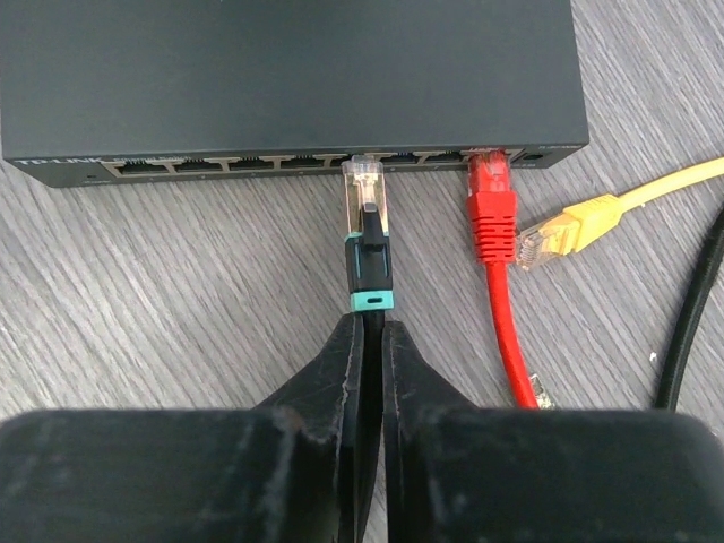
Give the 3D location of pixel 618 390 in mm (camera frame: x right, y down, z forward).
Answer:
(89, 41, 165)

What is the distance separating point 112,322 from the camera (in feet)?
0.469

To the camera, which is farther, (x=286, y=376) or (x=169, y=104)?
(x=286, y=376)

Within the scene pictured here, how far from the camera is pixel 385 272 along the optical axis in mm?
132

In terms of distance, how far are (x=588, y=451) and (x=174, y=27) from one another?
138 millimetres

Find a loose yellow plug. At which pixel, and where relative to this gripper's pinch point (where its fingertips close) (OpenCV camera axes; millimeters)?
(563, 226), offset (59, -31, 1)

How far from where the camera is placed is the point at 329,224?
0.510 ft

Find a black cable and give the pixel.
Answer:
[706,284]

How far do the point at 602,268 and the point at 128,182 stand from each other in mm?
157

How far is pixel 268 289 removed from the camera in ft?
0.494

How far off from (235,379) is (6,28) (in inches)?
4.36

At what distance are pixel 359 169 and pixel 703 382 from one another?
147 mm

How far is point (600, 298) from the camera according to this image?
6.60 inches

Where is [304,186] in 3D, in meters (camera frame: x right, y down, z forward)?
(-0.018, -0.027, 0.156)

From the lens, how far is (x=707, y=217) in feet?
0.585

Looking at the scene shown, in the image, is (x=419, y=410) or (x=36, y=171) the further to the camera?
(x=36, y=171)

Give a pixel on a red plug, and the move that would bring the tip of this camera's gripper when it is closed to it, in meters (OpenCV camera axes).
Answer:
[491,196], offset (0.036, -0.040, -0.001)

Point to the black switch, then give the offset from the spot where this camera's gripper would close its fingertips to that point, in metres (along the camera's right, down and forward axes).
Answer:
(287,79), offset (-0.023, -0.068, -0.018)

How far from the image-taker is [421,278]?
0.158 m

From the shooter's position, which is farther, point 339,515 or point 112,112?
point 112,112

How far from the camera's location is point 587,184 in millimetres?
172
